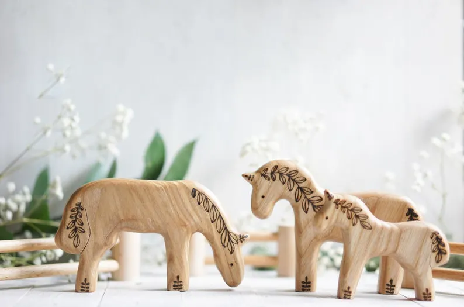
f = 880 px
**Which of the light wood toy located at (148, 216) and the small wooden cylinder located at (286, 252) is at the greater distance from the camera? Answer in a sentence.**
My answer is the small wooden cylinder.

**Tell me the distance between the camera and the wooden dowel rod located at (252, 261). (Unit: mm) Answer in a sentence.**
It's about 756 millimeters away.

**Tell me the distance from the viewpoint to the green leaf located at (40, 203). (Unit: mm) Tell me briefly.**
740 millimeters from the camera.

